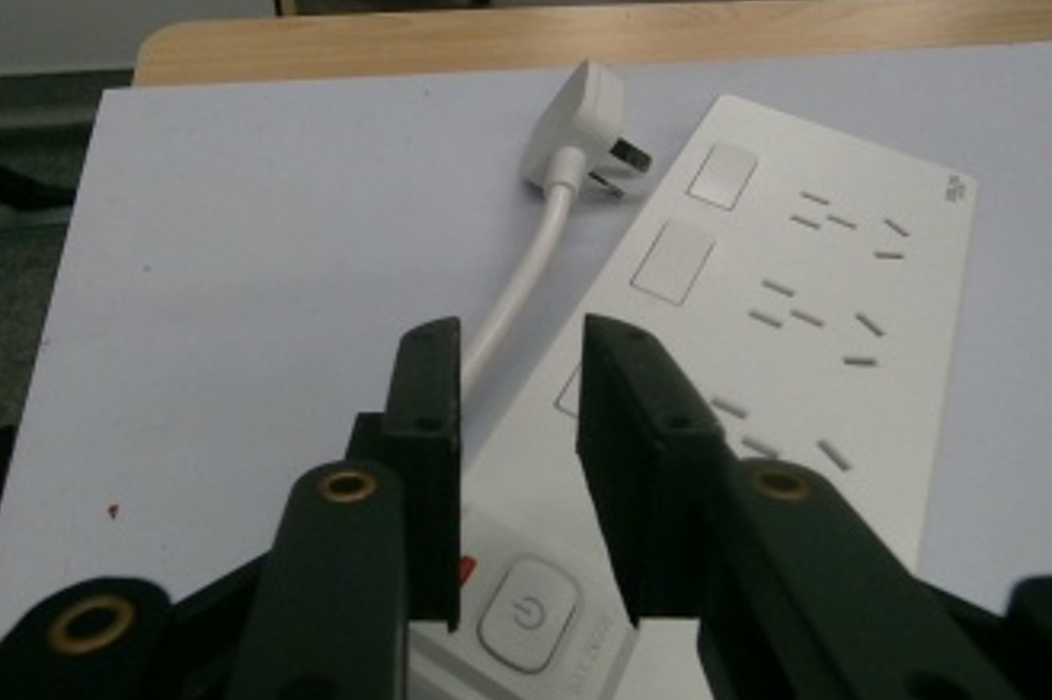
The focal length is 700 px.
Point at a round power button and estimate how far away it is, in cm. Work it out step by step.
Position in the image: (529, 618)
Endpoints: (502, 662), (555, 571)
Size in pixels = sqrt((555 - 502)**2 + (662 - 571)**2) = 105 px
Actual size ~ 1.8 cm
Distance from the camera = focal length * actual size / size in pixels = 700 * 1.8 / 105 = 12.0 cm
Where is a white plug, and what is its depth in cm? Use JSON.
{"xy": [586, 132], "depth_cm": 21.3}
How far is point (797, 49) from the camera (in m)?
0.347
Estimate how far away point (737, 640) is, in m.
0.068
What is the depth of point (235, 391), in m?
0.181
